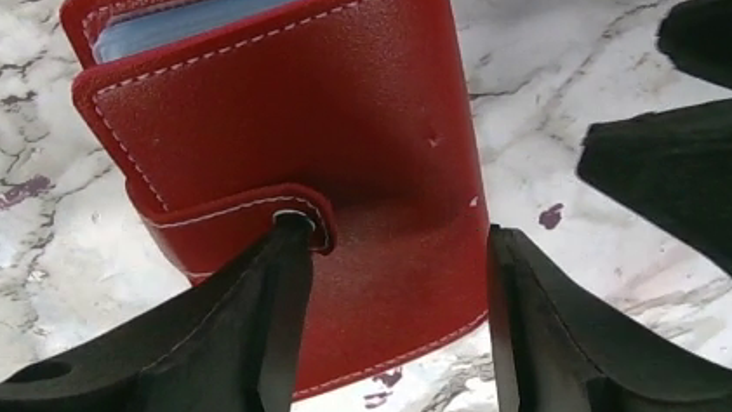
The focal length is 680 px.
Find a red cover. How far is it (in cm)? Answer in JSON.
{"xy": [322, 105], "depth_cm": 13.2}
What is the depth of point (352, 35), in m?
0.13
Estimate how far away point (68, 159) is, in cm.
15.3
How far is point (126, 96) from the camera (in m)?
0.12
